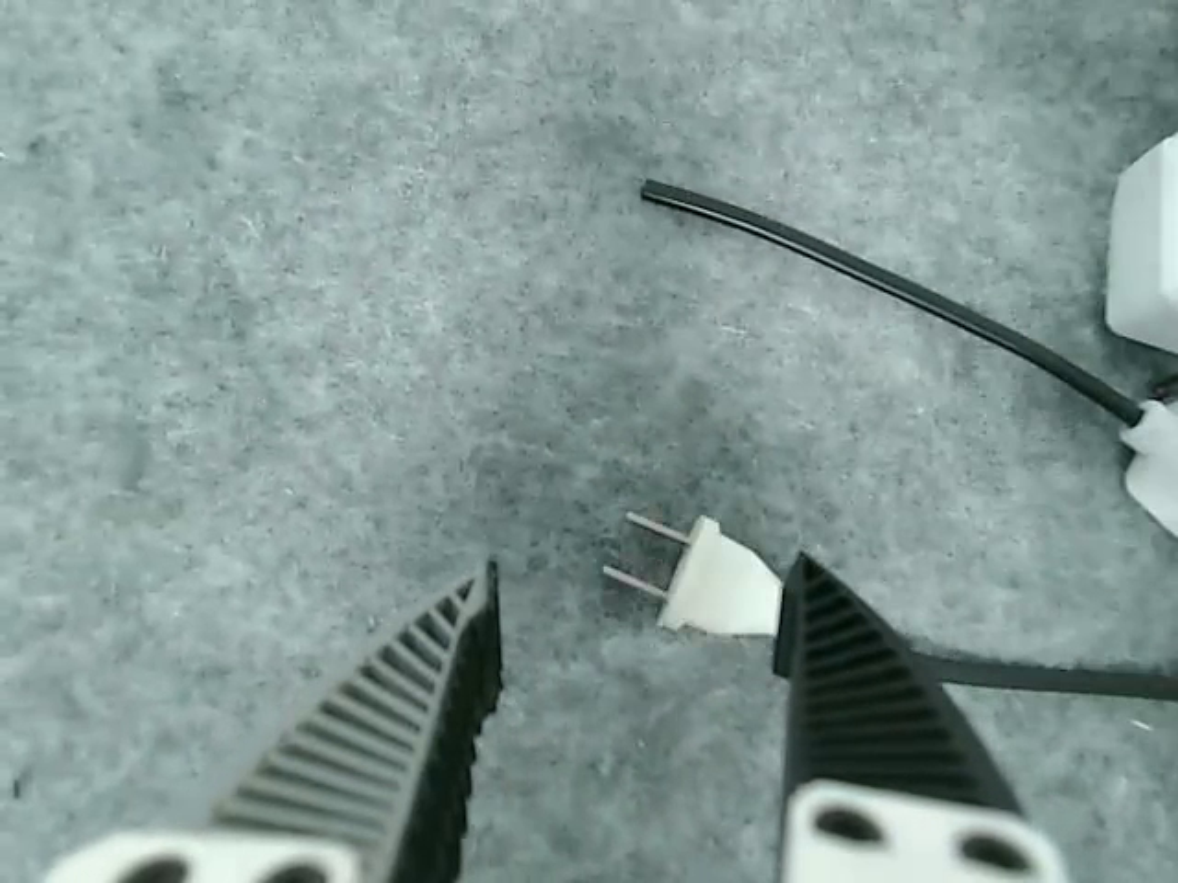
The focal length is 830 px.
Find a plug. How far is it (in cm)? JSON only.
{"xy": [722, 593], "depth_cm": 17.5}
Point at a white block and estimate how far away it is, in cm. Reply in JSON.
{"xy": [1143, 247], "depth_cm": 19.9}
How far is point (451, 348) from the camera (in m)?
0.182
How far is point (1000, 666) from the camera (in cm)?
18.9
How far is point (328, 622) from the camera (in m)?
0.168
